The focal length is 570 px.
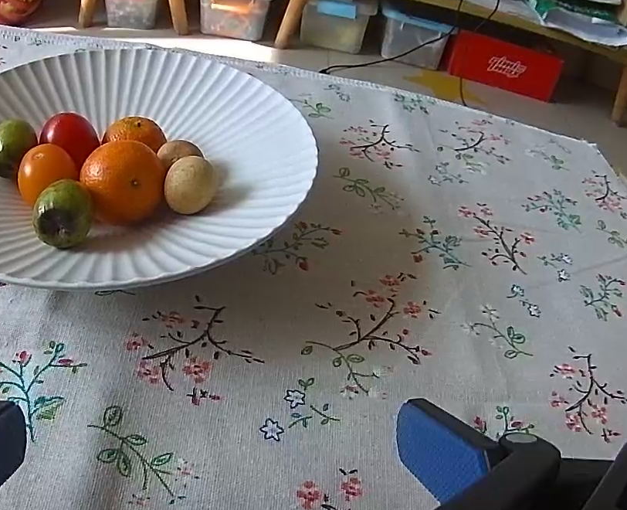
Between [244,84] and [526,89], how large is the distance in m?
1.13

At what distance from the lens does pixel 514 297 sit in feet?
1.00

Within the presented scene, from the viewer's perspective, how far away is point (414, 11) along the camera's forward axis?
1.17 metres

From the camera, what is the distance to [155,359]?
0.23 m

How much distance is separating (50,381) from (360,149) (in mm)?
250

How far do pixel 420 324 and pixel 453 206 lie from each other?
0.350 feet

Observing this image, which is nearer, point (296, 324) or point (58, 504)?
point (58, 504)

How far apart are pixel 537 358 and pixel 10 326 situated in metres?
0.25

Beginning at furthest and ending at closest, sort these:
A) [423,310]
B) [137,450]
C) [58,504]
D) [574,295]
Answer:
[574,295], [423,310], [137,450], [58,504]

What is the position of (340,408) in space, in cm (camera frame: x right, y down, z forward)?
(1.2, 6.3, 23.2)

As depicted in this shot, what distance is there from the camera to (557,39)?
3.694 feet

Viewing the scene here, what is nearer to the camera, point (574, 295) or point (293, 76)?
point (574, 295)

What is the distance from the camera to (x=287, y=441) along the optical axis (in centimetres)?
21.6

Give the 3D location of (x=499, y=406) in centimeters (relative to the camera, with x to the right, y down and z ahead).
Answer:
(8.8, 6.8, 24.9)

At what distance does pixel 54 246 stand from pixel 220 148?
4.42 inches

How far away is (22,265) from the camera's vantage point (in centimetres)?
20.3

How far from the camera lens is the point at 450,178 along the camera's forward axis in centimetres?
37.7

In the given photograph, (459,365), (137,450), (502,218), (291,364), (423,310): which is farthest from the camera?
(502,218)

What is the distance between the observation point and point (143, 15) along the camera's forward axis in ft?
3.76

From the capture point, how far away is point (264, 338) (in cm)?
24.8

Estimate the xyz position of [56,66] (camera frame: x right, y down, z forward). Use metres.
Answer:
(-0.154, -0.119, 0.316)

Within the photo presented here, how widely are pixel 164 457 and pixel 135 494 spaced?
0.02m

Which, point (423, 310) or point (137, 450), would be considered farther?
point (423, 310)
